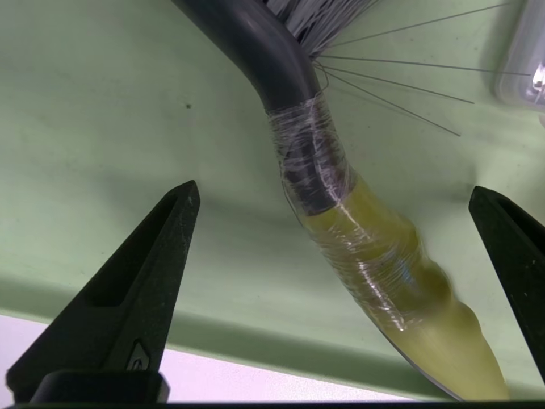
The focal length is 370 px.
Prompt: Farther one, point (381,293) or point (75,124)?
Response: I'd go with point (75,124).

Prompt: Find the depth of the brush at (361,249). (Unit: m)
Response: Somewhere near 0.102 metres.

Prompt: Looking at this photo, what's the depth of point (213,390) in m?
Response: I'd estimate 0.163 metres.

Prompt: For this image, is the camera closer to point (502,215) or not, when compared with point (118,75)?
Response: Yep

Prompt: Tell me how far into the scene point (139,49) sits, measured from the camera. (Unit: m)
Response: Somewhere near 0.118 metres.

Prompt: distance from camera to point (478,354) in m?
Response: 0.118 metres from the camera.

